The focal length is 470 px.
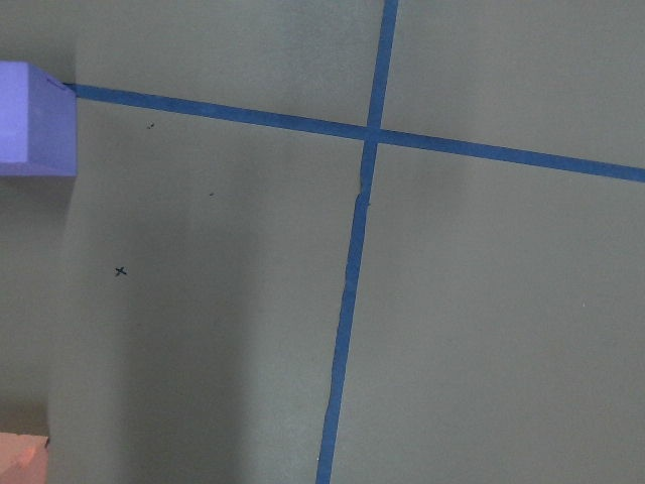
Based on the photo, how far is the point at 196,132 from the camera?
1.097 feet

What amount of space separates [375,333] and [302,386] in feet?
0.21

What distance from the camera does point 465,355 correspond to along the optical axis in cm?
34.4

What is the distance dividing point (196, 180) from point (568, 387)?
0.32 meters

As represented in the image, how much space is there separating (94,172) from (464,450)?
0.34 m

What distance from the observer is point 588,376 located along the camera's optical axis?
0.35 metres

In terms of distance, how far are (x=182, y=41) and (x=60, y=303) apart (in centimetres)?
20.6

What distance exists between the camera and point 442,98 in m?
0.34

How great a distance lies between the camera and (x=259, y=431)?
13.29 inches

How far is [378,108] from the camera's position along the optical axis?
0.34 metres

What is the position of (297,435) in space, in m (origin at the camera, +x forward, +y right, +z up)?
(0.339, -0.019, -0.142)

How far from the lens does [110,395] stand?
0.33 meters

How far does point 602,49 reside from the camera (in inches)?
13.69

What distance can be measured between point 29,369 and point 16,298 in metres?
0.05

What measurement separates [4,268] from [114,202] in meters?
0.09

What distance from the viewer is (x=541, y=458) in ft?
1.14

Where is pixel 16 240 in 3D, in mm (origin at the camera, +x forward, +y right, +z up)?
(330, -218, 0)

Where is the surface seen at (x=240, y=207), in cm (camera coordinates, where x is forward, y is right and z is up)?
(33.6, -6.0, 2.4)
